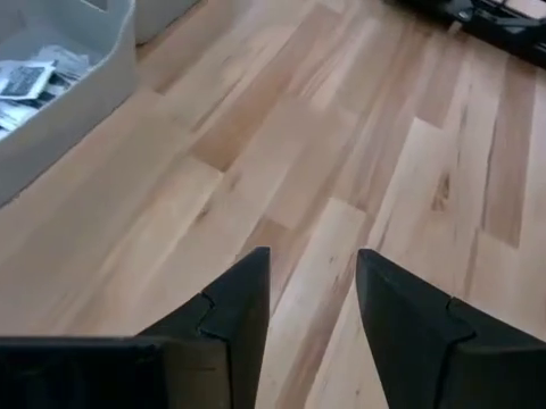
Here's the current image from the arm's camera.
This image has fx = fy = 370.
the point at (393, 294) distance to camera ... 7.8 cm
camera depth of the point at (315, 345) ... 25.9 cm
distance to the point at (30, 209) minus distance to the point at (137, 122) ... -5.5 cm
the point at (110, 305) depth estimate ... 25.0 cm
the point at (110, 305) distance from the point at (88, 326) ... 1.8 cm
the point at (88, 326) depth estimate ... 24.1 cm
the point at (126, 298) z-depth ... 25.3 cm
